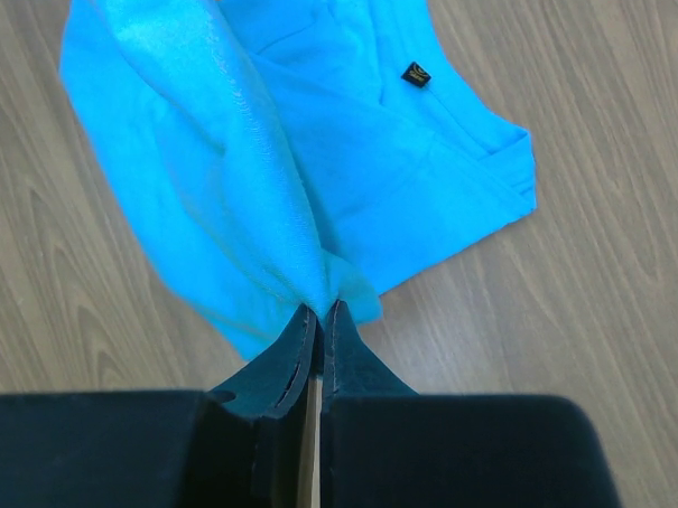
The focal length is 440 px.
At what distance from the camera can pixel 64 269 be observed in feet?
1.035

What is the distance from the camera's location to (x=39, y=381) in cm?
31.8

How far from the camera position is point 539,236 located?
0.298 m

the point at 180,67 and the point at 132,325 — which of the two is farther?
the point at 132,325

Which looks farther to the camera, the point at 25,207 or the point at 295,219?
the point at 25,207

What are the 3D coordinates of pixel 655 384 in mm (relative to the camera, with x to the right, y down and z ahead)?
(214, 89, 296)

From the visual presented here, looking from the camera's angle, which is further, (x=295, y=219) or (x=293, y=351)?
(x=295, y=219)

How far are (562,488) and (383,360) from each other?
28.2 cm

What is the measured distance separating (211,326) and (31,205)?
15.7 centimetres

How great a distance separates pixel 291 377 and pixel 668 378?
1.050 feet

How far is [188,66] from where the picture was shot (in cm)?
13.7

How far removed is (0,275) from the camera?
0.318m

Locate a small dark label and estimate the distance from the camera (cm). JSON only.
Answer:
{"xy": [416, 74], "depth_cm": 28.8}

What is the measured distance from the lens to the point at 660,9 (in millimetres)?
291

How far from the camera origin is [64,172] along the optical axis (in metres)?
0.314

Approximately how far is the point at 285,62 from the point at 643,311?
0.295m

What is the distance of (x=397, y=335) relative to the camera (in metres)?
0.304

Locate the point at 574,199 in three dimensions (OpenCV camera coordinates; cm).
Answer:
(15.9, -3.7, 29.6)
